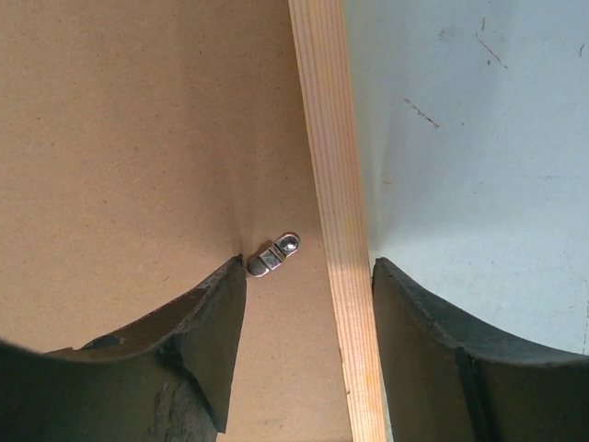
depth to the clip located at [274, 255] (mm): 151
camera depth of the table located at [545, 138] (mm): 135
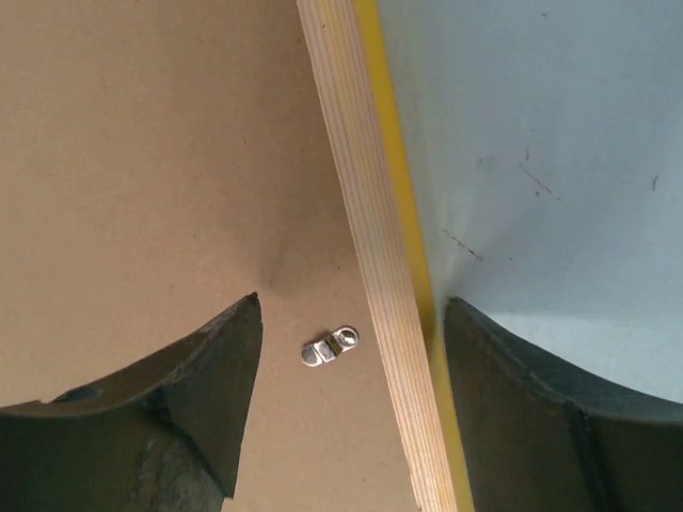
depth to point [84, 318] (mm): 205
camera depth of the turn clip located at [331, 346] (mm): 167
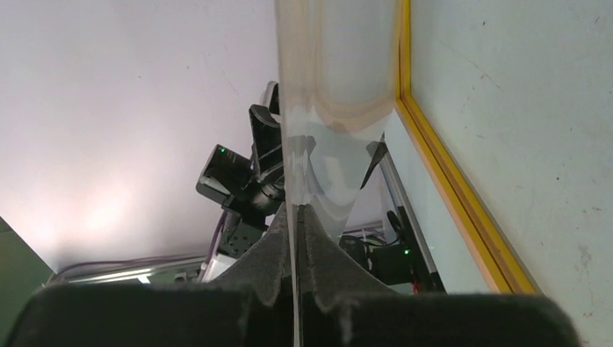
depth to point [220, 182] (mm): 492
camera depth of point [445, 215] (mm): 421
